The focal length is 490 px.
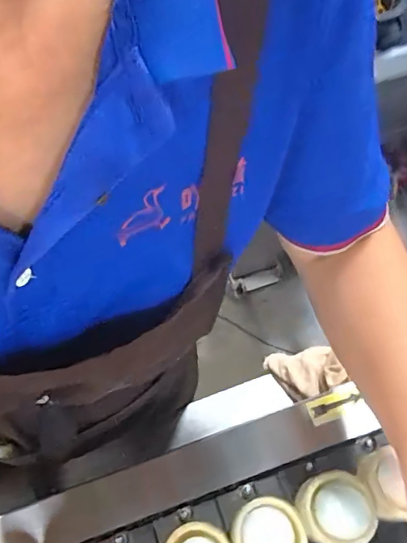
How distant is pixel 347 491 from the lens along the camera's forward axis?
40.0 centimetres

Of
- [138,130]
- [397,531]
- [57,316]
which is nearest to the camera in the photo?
[138,130]

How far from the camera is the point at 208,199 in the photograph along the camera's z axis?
27.0 cm

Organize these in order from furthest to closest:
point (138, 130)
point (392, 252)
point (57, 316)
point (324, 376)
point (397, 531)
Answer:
point (324, 376), point (397, 531), point (392, 252), point (57, 316), point (138, 130)

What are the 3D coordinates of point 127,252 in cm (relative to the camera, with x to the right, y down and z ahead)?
(-4.0, -1.0, 26.1)

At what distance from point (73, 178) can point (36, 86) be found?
3.5 cm

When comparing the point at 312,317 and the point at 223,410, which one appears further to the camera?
the point at 312,317

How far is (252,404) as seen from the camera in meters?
0.765

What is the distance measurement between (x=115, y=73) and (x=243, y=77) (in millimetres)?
79

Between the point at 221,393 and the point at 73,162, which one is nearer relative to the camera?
the point at 73,162

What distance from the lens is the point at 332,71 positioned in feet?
0.878

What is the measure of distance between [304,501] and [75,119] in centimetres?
35.8

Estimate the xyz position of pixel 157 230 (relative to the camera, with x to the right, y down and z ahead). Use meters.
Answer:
(-0.025, -0.021, 0.262)

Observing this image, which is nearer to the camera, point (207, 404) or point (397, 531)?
point (397, 531)

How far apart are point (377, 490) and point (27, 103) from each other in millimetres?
402

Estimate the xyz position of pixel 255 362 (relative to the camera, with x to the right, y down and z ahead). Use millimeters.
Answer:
(155, 273, 1460)

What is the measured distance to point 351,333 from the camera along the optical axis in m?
0.363

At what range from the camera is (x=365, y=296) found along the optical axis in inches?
14.29

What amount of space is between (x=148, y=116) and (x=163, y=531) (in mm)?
393

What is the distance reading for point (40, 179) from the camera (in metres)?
0.204

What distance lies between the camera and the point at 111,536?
43.7 cm

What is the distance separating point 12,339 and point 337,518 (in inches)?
11.91

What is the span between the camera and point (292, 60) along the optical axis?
25.1 centimetres
